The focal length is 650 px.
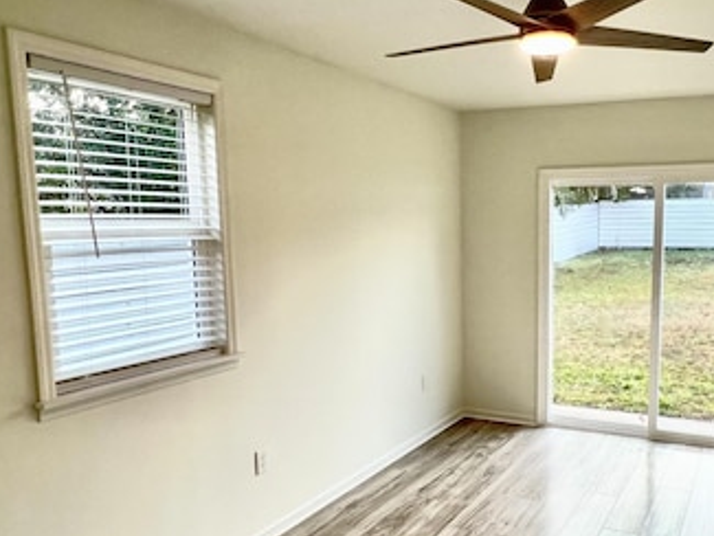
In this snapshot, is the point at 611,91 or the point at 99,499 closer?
the point at 99,499

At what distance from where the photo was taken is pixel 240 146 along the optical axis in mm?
3197

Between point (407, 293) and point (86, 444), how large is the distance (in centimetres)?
232

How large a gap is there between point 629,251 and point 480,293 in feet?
4.00

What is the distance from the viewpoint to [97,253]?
2.69 metres

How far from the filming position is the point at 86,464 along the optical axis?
2.60 m

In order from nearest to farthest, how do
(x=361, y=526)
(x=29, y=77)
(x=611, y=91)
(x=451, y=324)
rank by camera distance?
(x=29, y=77) < (x=361, y=526) < (x=611, y=91) < (x=451, y=324)

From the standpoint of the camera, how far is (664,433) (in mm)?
4308

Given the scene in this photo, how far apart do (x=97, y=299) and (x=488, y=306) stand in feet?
10.1

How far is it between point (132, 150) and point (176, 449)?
123 centimetres

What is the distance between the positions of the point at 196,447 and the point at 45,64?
1574 mm

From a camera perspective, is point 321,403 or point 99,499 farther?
point 321,403

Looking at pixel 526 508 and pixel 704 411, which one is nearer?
pixel 526 508

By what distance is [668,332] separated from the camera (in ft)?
14.1

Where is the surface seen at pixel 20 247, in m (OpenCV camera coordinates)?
(-1.06, -0.06, 2.42)

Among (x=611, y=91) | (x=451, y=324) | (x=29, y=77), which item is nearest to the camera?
(x=29, y=77)

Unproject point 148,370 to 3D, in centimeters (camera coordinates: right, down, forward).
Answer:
(-80, 42, 280)

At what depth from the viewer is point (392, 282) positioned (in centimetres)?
427

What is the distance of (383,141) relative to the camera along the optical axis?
4169mm

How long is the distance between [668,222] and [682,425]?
1471mm

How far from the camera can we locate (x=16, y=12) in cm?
243

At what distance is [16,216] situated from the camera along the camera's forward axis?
241cm

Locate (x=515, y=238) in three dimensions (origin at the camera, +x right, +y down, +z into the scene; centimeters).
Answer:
(123, -23, 487)
